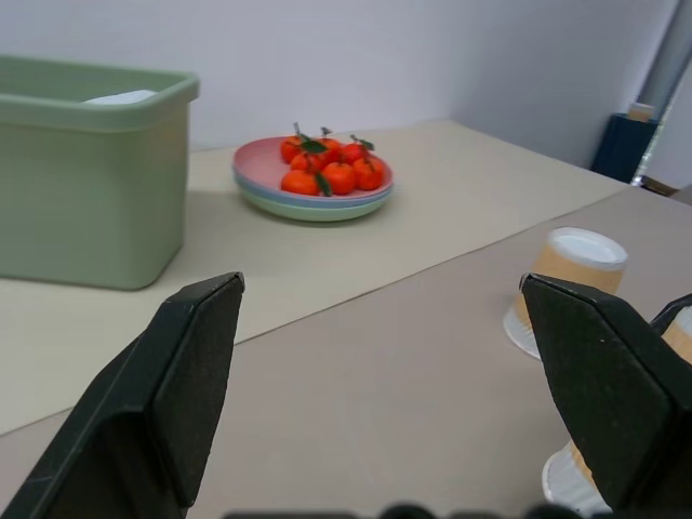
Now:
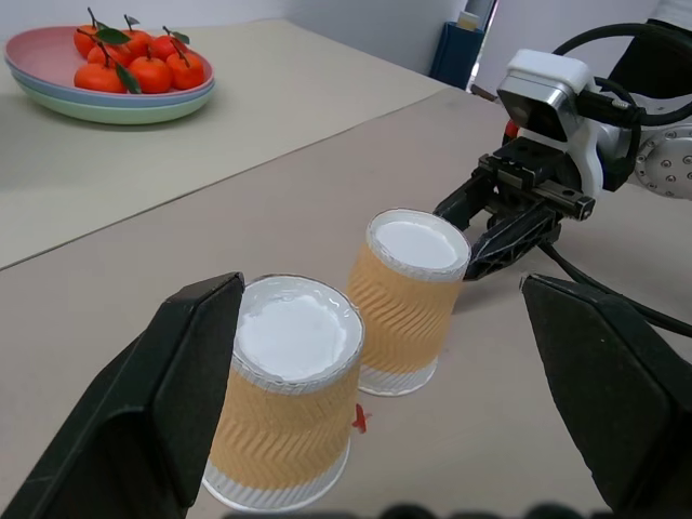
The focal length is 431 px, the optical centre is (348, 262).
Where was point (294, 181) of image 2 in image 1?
[469, 284]
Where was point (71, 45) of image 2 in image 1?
[280, 154]
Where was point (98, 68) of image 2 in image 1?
[300, 174]
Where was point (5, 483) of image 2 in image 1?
out of view
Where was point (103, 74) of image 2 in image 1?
[303, 178]
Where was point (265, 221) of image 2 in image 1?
[442, 325]
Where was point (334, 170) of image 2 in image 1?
[509, 275]
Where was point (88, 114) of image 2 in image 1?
[287, 211]
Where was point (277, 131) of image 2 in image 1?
[449, 231]
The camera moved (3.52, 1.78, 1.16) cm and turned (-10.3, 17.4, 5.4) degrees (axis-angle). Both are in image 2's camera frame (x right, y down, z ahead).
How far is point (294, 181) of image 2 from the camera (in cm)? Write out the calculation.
In image 1: (469, 284)
Lens distortion: small
Corrected for the turn = (469, 284) rotated by (10.3, -17.4, -5.4) degrees = (333, 201)
Parallax in x = 333 − 294 = 39 px
Pixels from centre = 333 − 348 = -15 px
Depth = (focal length × move right − pixels from centre × move ahead) ÷ parallax = (431 × 3.52 − (-15) × 1.16) ÷ 39 = (1517.12 − (-17.4)) ÷ 39 = 1534.52 ÷ 39 = 39.3 cm
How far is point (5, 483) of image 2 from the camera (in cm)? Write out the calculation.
In image 1: out of view, so can't triangulate
Depth by eye ≈ 16.6 cm
